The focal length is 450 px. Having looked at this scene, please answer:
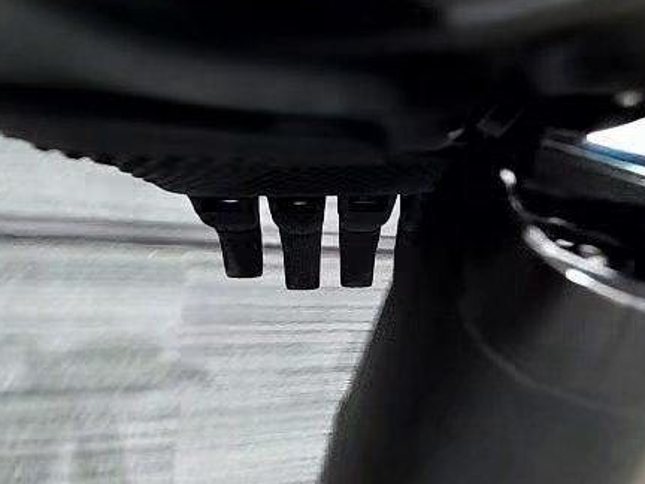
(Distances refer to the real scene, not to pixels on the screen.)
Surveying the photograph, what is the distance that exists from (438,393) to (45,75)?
0.067 meters

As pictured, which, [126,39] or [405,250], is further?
[405,250]

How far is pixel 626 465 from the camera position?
2.41 inches

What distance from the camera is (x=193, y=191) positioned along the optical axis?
9.4 centimetres

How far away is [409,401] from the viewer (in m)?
0.072

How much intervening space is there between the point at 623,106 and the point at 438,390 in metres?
0.047

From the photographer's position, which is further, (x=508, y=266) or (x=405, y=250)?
(x=405, y=250)

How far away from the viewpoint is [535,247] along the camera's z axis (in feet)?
0.171

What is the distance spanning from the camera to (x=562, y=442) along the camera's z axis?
0.198 ft

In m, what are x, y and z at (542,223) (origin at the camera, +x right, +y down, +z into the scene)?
(0.031, -0.003, 0.061)

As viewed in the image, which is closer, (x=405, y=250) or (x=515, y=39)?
(x=515, y=39)

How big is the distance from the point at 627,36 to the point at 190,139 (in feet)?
0.183

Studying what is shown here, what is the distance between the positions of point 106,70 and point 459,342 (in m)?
0.058

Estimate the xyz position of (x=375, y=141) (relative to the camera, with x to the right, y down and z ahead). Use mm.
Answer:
(8, -15, 67)

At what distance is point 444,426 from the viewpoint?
0.068 meters

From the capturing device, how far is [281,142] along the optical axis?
0.218ft

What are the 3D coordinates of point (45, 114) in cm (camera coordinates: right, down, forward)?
(-3.5, -1.6, 6.0)

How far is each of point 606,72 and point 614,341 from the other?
32 mm

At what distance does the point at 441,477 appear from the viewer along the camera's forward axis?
2.72 inches

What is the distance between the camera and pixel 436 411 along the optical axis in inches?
2.70

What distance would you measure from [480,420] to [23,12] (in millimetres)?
76
